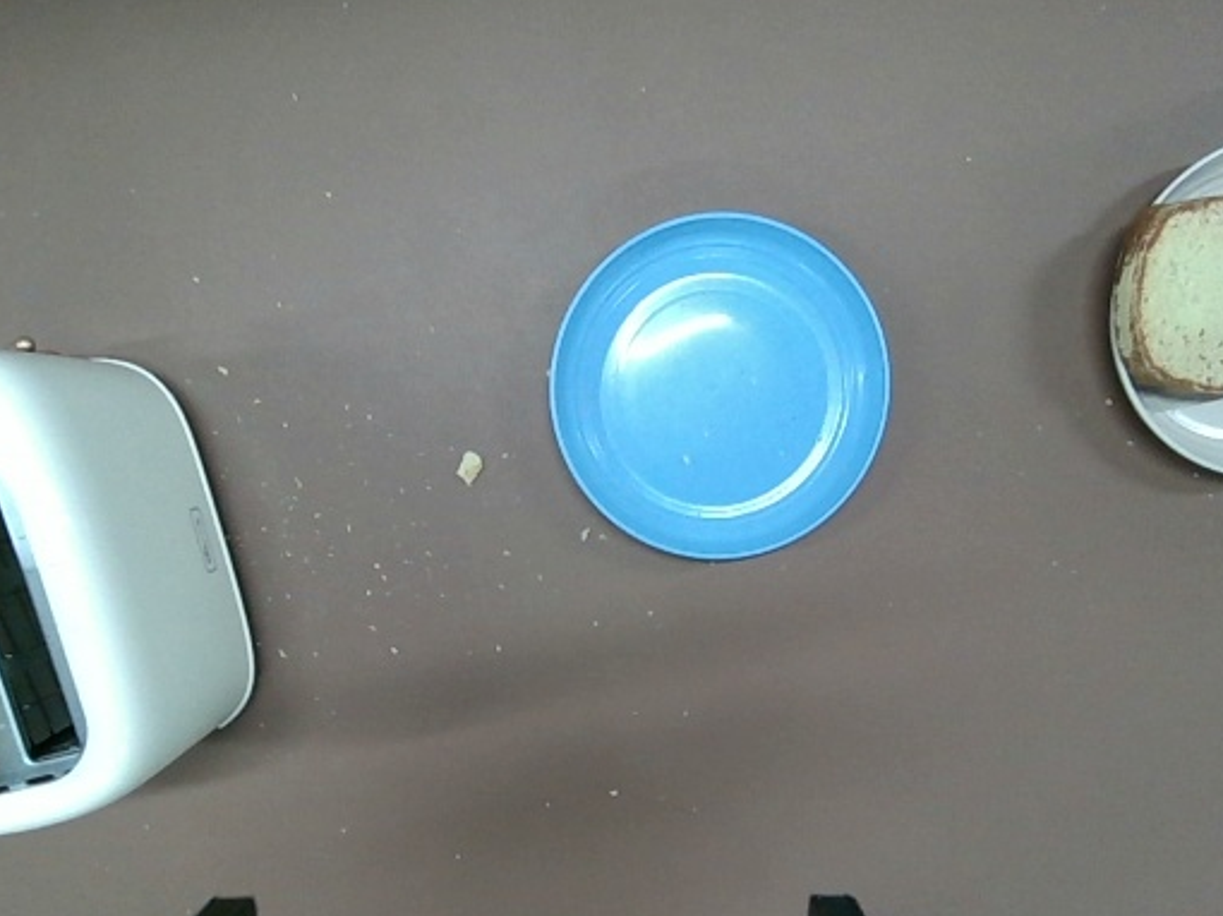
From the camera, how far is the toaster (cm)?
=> Roughly 40.6 centimetres.
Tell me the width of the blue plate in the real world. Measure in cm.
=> Roughly 19.9 centimetres.
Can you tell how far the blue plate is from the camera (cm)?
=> Roughly 55.4 centimetres.
